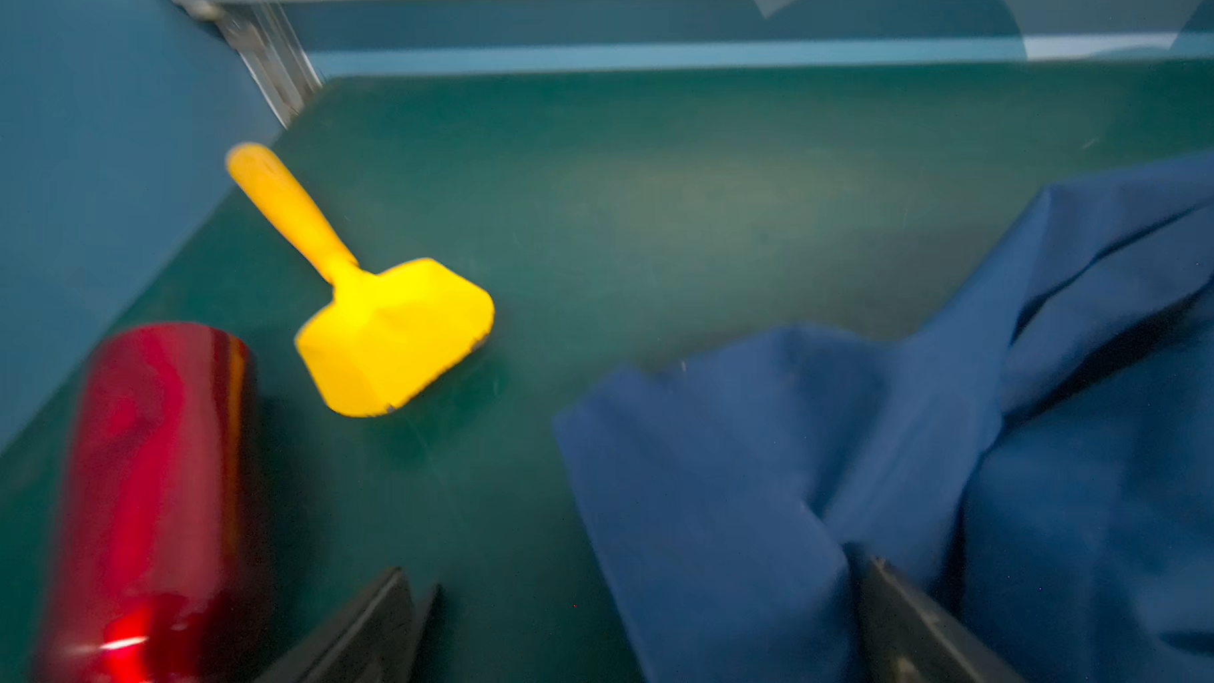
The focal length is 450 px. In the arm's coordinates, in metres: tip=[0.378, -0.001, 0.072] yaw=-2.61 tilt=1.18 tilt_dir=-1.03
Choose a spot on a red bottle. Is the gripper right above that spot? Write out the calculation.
Red bottle: at (157, 595)
Spot straight below the gripper: (632, 634)
Gap right in the image ≈ -0.125 m
Gap up in the image ≈ 0.005 m
Image right, in the arm's axes = (cos(yaw), sin(yaw)) = (cos(-2.61), sin(-2.61)) = (-0.862, -0.507)
Image up, in the arm's axes = (-sin(yaw), cos(yaw)) = (0.507, -0.862)
Move = gap right × image right + gap up × image up = -0.125 × (-0.862, -0.507) + 0.005 × (0.507, -0.862) = (0.110, 0.059) m
Target = tip + move = (0.378, -0.001) + (0.110, 0.059) = (0.488, 0.058) m
Length of the move = √(0.110² + 0.059²) = 0.125 m
Lined up (within 0.02 m)? 0.125 ≥ 0.02, so no
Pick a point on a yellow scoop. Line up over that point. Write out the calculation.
Yellow scoop: at (407, 320)
Spot straight below the gripper: (632, 634)
Gap right in the image ≈ -0.093 m
Gap up in the image ≈ 0.101 m
Image right, in the arm's axes = (cos(yaw), sin(yaw)) = (cos(-2.61), sin(-2.61)) = (-0.862, -0.507)
Image up, in the arm's axes = (-sin(yaw), cos(yaw)) = (0.507, -0.862)
Move = gap right × image right + gap up × image up = -0.093 × (-0.862, -0.507) + 0.101 × (0.507, -0.862) = (0.131, -0.040) m
Target = tip + move = (0.378, -0.001) + (0.131, -0.040) = (0.509, -0.041) m
Length of the move = √(0.131² + (-0.040)²) = 0.137 m
Lined up to begin with (within 0.02 m)? 0.137 ≥ 0.02, so no
